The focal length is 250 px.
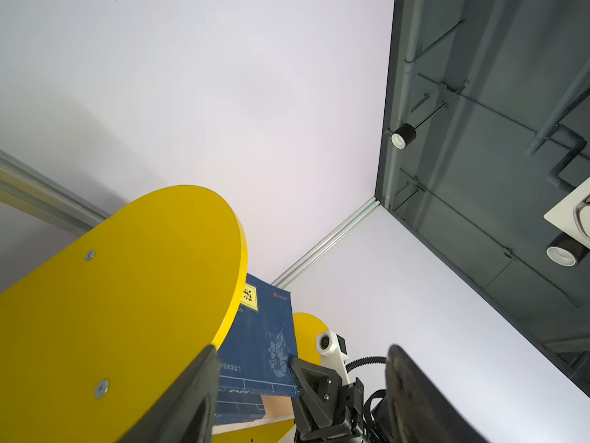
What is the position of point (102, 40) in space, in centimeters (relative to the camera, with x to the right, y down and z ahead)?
(-18.3, -16.1, 24.3)

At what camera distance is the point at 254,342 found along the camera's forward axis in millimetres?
300

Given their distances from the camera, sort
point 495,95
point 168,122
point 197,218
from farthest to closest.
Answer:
point 495,95, point 168,122, point 197,218

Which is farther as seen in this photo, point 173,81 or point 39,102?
point 173,81

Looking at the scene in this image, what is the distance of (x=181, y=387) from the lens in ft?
0.241

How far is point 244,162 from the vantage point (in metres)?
0.440

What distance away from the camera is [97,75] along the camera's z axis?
25.6cm

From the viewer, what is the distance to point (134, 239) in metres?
0.249

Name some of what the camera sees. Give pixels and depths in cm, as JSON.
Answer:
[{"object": "shelf", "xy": [111, 306], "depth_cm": 21.5}]

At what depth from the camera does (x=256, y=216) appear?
560mm

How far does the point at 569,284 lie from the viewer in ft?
8.060

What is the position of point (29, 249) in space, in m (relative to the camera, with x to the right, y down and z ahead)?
(-0.334, 0.032, 0.329)

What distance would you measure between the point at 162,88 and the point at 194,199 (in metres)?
0.143

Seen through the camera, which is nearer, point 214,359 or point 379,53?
point 214,359

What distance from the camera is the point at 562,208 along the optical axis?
1.452 metres

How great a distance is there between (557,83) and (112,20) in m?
2.649

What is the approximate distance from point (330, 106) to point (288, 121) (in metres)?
0.096

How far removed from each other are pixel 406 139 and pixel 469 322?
72.84 inches
